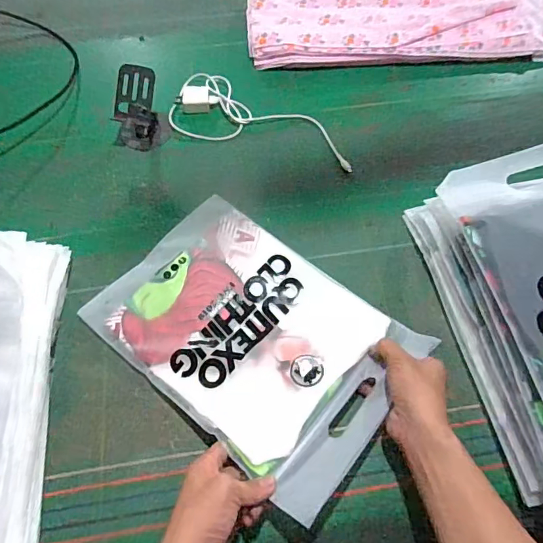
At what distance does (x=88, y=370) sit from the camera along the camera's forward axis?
0.560 metres

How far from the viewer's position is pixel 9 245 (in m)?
0.556

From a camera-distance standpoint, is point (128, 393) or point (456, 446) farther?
point (128, 393)

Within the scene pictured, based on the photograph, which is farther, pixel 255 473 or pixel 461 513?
pixel 255 473

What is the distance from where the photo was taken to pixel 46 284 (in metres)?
0.568

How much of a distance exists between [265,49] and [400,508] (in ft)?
2.286

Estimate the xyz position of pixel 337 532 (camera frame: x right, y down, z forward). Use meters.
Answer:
(0.066, 0.263, 0.499)

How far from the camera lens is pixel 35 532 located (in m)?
0.492

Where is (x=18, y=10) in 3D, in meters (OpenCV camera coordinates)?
(-0.505, -0.522, 0.907)

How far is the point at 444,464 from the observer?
1.427 feet

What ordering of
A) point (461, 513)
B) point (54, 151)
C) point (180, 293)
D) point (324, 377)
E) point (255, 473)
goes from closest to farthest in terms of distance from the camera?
point (461, 513), point (255, 473), point (324, 377), point (180, 293), point (54, 151)

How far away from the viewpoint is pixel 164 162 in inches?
27.87

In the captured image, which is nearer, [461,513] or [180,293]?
[461,513]

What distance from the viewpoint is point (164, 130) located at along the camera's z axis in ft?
2.423

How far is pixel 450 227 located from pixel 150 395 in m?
0.404

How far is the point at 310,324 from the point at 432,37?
0.563 m

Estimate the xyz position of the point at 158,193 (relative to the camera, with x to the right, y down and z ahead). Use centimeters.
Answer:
(-16.6, -11.5, 68.4)

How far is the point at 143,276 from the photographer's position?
24.10 inches

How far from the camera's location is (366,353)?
0.546 meters

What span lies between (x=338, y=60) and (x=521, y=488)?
66.4cm

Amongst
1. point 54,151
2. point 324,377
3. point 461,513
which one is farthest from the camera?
point 54,151

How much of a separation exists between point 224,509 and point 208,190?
0.419 meters

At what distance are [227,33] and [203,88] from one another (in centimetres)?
16.7
